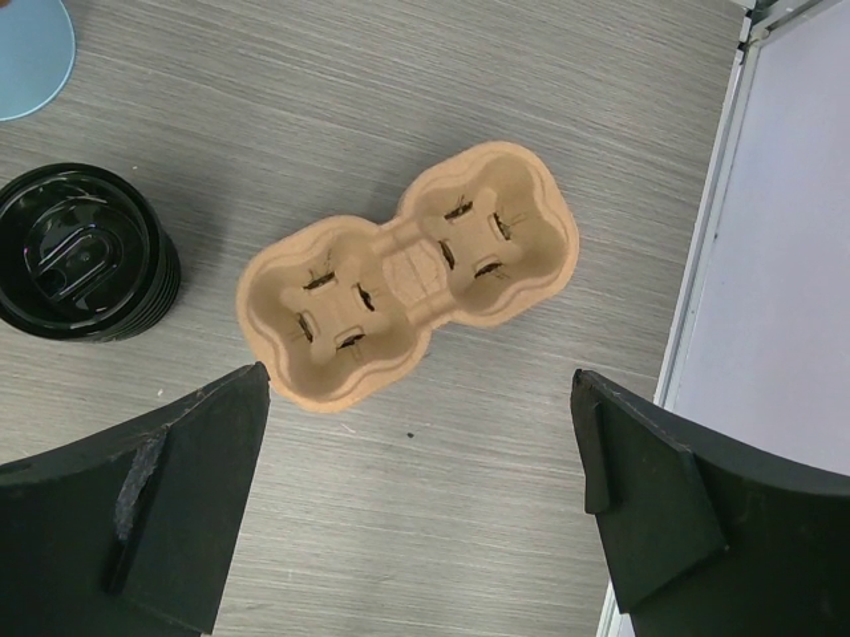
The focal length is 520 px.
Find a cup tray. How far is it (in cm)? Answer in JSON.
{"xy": [405, 271], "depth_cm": 31.4}
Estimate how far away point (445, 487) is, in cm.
39.7
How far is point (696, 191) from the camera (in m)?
0.432
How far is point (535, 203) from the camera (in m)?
0.332
